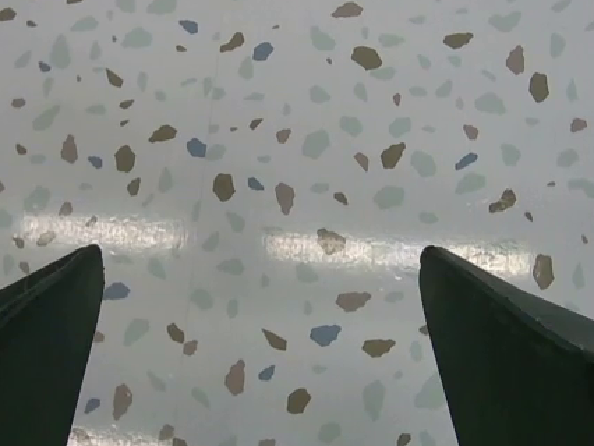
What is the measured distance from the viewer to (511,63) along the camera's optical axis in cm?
36.3

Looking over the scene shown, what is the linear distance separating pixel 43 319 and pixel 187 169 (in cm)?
25.8

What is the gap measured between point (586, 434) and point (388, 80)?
0.313 meters

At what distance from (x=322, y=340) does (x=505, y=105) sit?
19.0cm

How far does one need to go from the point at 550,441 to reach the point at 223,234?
278 mm

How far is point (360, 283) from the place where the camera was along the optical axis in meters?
0.341

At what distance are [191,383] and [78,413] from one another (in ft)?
0.238

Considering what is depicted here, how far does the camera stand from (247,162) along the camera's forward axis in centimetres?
35.8

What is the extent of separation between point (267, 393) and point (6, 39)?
0.311 meters

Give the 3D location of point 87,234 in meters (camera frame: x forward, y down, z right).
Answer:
(0.354, 0.008, -0.138)

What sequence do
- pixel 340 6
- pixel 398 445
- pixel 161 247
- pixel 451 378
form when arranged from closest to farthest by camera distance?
pixel 451 378 → pixel 398 445 → pixel 161 247 → pixel 340 6

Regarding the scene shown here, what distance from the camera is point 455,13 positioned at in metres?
0.371

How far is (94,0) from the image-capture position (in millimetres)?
385

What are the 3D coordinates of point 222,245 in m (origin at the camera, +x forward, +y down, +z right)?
(0.349, 0.014, -0.048)

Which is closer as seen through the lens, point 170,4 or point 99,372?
point 99,372

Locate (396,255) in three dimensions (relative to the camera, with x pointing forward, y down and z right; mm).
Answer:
(343, 20, 61)

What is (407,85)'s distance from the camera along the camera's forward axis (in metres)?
0.363

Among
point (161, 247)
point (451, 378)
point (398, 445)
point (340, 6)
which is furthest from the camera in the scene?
point (340, 6)

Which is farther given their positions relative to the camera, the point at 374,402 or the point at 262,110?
the point at 262,110

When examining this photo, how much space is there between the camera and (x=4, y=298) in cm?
10.2

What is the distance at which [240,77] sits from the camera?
369mm

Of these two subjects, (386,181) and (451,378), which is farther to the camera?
(386,181)

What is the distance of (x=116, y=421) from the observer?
0.332 metres
